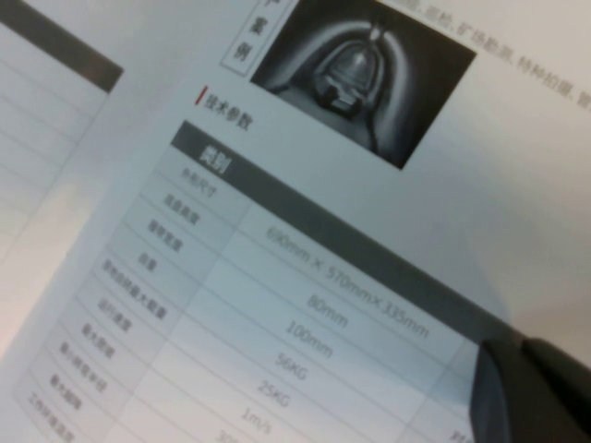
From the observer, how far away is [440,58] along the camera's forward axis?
5.07 inches

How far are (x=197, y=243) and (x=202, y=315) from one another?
17 mm

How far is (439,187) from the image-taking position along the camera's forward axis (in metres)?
0.129

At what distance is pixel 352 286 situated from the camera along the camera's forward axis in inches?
5.03

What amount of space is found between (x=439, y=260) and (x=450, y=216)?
0.011 metres

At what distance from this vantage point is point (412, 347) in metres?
0.123

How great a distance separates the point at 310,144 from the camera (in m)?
0.131

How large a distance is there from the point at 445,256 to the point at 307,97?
4.9 cm

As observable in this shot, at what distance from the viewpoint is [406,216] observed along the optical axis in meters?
0.129

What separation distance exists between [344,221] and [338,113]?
2.6cm

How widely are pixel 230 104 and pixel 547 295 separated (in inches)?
3.32

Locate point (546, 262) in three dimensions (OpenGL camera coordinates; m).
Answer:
(0.055, -0.006, -0.123)

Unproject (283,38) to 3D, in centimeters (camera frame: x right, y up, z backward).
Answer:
(-0.3, 4.7, -13.6)

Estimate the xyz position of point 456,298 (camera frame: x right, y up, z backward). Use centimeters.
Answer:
(3.6, -1.4, -12.4)

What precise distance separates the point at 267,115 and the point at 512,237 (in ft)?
0.204

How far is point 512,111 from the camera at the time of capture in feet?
0.409

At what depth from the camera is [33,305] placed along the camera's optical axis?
142 mm

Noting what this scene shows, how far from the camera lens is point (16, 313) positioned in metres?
0.143
